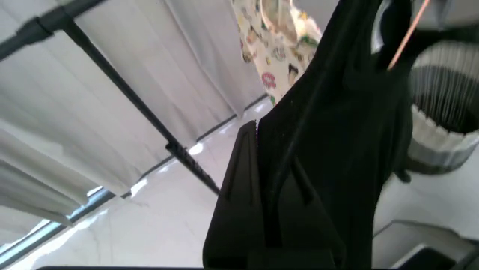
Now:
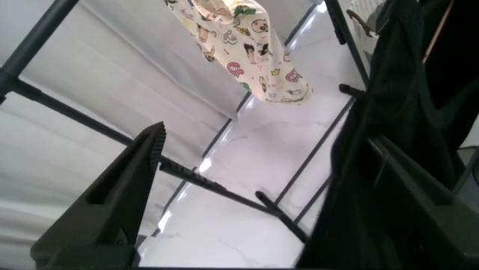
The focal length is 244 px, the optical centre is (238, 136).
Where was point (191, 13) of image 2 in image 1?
[251, 15]
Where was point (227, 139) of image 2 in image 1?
[226, 132]
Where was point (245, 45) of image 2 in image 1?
[290, 66]
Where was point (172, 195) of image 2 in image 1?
[154, 166]
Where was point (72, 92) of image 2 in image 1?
[98, 35]
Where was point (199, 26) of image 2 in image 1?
[251, 28]
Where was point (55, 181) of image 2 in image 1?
[49, 114]
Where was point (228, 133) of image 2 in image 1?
[229, 127]
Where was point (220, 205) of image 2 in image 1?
[197, 193]
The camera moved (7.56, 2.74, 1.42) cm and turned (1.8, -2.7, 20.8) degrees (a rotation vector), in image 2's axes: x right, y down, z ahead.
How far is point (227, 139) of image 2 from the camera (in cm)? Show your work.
In image 1: (226, 132)
Lens distortion: small
With the camera's turn undone = (226, 132) rotated by (-1.8, 2.7, -20.8) degrees = (238, 142)
Shift in x = 238 − 227 = 11 px
Pixels from centre = 238 − 238 = 0 px
Depth = (focal length × move right − pixels from centre × move ahead) ÷ shift = (244 × 7.56 − 0 × 1.42) ÷ 11 = (1844.64 − 0) ÷ 11 = 1844.64 ÷ 11 = 167.7 cm
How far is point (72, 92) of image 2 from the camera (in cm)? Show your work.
In image 1: (98, 35)
Lens distortion: small
With the camera's turn undone = (98, 35) rotated by (-1.8, 2.7, -20.8) degrees = (90, 98)
Shift in x = 90 − 72 = 18 px
Pixels from centre = 90 − 238 = -148 px
Depth = (focal length × move right − pixels from centre × move ahead) ÷ shift = (244 × 7.56 − (-148) × 1.42) ÷ 18 = (1844.64 − (-210.16)) ÷ 18 = 2054.8 ÷ 18 = 114.2 cm
